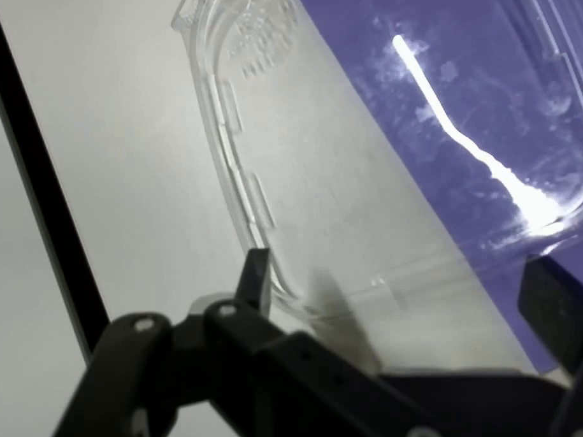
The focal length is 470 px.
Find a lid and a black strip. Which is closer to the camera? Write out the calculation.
Lid: pixel (408, 110), depth ≈ 20.1 cm
Black strip: pixel (60, 237), depth ≈ 23.3 cm
Depths: 20.1 < 23.3
Closer: lid
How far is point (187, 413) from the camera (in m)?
0.206
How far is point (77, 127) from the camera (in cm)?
23.9
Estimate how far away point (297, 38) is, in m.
0.217
